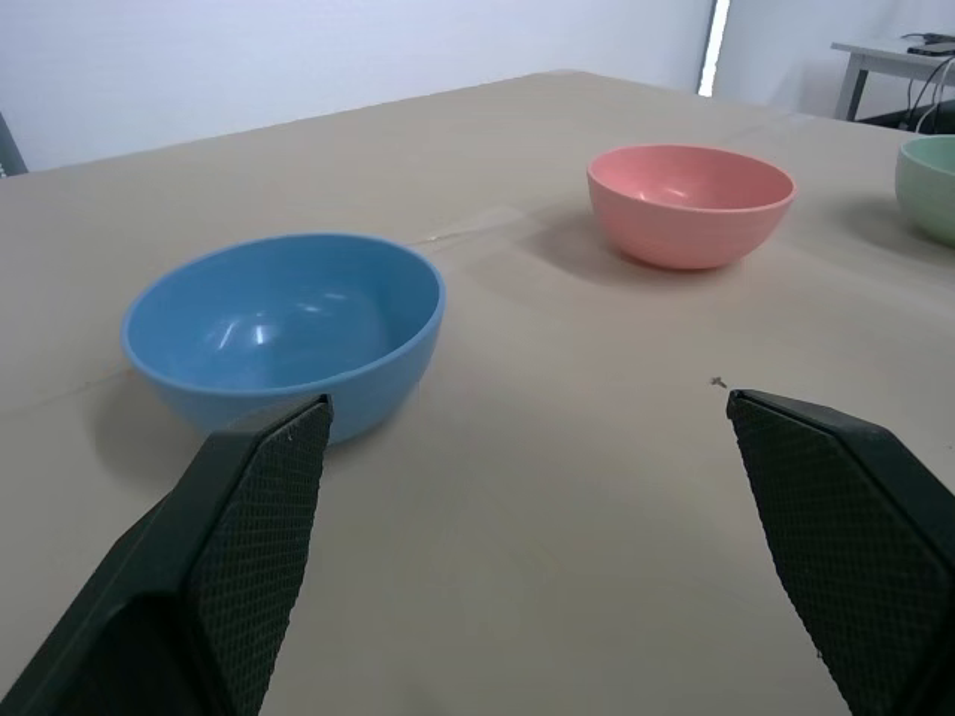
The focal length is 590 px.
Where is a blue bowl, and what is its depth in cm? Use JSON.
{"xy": [285, 327], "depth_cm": 30.0}
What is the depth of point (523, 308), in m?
0.345
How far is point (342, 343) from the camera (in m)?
0.290
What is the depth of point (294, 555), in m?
0.084
